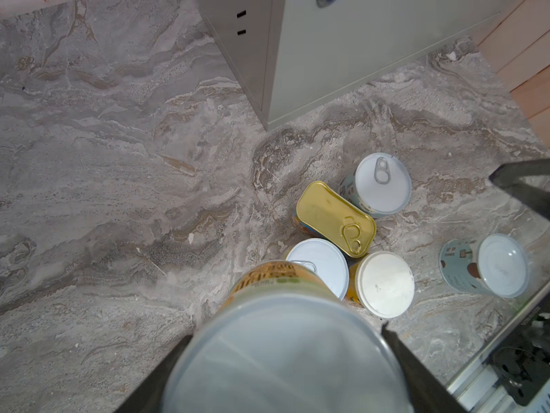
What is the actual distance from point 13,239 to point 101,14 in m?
0.311

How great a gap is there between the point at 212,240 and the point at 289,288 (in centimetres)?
24.7

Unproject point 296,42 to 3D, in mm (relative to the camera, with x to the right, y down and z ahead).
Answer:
(21, -145, 223)

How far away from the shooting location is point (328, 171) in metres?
0.345

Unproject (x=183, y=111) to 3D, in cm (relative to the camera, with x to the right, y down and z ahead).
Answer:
(-13.0, -12.5, 34.0)

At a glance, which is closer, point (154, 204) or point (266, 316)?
point (266, 316)

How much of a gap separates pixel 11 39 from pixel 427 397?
54.7 centimetres

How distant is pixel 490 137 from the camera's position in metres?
0.398

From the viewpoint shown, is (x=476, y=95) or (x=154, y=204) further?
(x=476, y=95)

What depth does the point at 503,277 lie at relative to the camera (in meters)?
0.275

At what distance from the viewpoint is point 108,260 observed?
0.288m

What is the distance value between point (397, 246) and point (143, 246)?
0.345 metres

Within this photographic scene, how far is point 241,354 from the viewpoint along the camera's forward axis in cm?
6.4

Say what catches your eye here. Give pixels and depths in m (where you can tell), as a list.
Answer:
- blue-grey tin [481, 264]: 0.274 m
- white-topped tin [384, 284]: 0.241 m
- pull-ring tin [383, 184]

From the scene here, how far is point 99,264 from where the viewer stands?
0.286 m

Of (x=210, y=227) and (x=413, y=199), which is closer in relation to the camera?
(x=210, y=227)

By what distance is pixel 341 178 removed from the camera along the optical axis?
0.346 meters

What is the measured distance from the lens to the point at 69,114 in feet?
1.054
